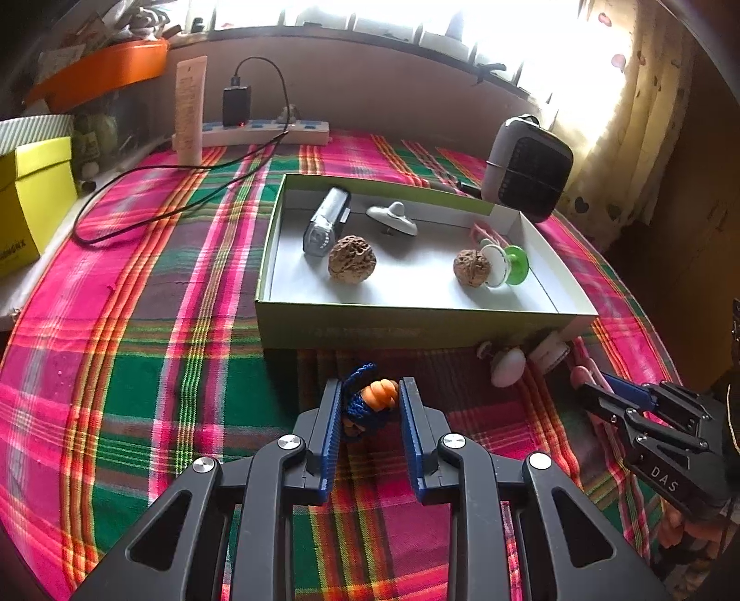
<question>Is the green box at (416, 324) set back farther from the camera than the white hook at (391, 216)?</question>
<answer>No.</answer>
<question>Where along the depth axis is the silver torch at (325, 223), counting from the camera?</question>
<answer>0.179 metres.</answer>
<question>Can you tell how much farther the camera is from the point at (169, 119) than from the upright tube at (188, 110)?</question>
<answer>0.138 metres.</answer>
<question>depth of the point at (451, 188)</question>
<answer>0.339 metres.</answer>
